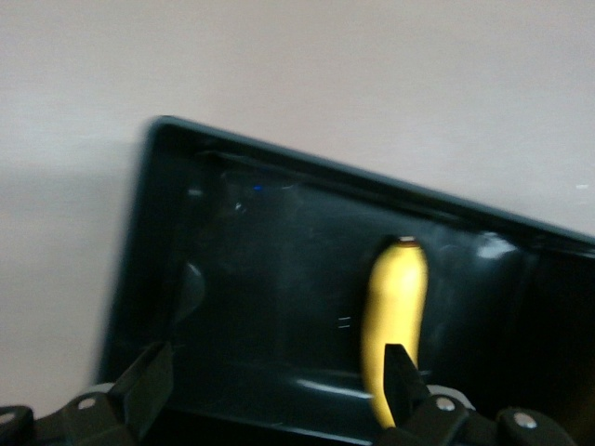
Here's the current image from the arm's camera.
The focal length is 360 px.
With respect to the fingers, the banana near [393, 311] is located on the right.
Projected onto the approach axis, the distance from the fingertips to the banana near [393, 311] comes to 11 cm.
